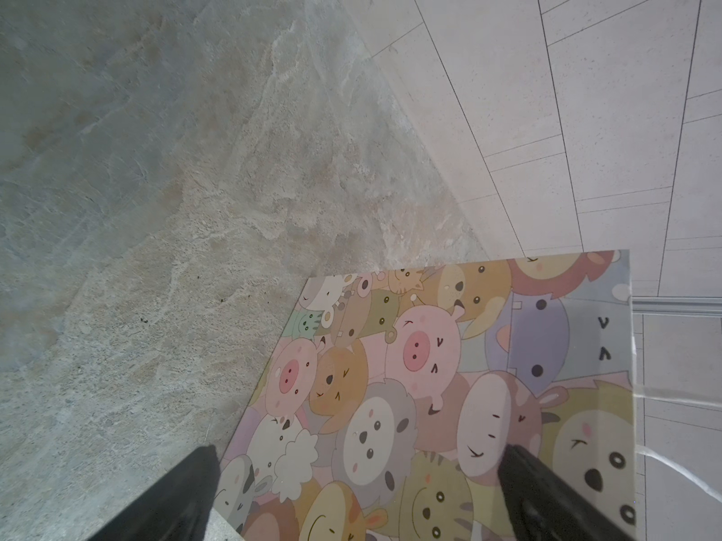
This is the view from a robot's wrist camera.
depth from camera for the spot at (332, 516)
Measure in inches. Approximately 6.8in.
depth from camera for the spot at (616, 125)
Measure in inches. Approximately 17.5in.
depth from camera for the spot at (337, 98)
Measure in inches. Approximately 15.0in.
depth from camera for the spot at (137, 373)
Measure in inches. Approximately 8.3in.
